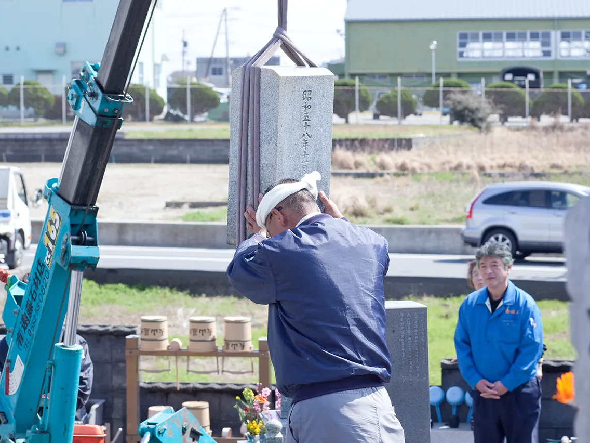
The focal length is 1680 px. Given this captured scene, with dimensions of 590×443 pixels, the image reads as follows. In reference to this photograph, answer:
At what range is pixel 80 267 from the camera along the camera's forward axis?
9.21 metres

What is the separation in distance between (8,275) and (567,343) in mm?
12943

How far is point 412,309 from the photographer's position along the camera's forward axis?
12.1m

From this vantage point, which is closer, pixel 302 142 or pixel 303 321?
pixel 303 321

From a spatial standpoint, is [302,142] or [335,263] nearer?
[335,263]

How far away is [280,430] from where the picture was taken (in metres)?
12.5

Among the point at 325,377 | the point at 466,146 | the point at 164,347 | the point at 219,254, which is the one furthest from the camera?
the point at 466,146

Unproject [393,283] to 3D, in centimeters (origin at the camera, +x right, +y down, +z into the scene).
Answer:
(165, 104, 2816)

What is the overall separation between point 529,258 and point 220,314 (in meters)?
14.3

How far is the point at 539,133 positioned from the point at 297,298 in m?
66.6

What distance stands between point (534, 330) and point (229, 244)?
3241 mm

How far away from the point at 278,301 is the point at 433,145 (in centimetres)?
6242

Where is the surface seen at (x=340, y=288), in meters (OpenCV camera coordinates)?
(0.21, 0.30, 7.66)

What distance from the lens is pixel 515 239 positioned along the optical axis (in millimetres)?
36694

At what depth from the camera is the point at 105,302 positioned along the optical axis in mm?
27902

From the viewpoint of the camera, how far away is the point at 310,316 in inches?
298

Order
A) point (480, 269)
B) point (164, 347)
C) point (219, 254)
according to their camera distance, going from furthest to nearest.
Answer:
1. point (219, 254)
2. point (164, 347)
3. point (480, 269)

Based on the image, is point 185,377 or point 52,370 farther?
point 185,377

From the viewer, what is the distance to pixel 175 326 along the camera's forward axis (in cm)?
2556

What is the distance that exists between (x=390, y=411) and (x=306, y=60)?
9.07ft

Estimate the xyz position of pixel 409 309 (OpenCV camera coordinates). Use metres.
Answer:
(0.83, 0.64, 12.14)

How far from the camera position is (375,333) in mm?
7793

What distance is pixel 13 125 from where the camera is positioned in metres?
76.4
